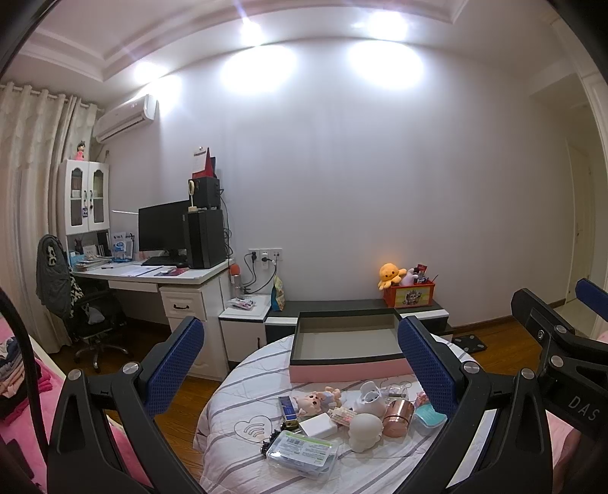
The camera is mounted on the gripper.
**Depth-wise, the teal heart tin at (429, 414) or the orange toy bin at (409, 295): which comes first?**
The teal heart tin

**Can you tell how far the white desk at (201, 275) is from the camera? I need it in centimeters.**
Approx. 119.9 centimeters

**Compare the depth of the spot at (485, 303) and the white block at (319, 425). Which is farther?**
The spot at (485, 303)

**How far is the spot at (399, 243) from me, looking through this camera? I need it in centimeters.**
Approx. 151.3 centimeters

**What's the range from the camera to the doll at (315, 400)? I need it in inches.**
Approx. 12.8 inches

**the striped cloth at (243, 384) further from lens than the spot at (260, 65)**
No

